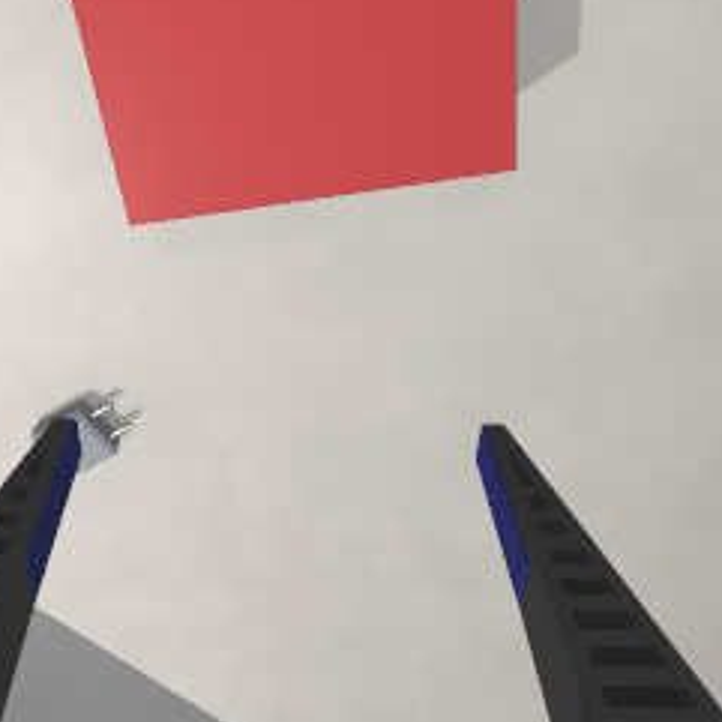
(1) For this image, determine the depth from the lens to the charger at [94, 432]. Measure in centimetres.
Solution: 45.5
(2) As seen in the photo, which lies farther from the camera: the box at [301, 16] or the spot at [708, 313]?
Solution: spot at [708, 313]
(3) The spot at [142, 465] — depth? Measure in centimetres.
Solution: 49.7
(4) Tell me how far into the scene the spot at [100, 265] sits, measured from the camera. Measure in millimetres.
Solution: 407
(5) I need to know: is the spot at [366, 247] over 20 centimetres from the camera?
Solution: yes
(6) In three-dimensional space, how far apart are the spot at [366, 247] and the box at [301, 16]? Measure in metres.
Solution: 0.159
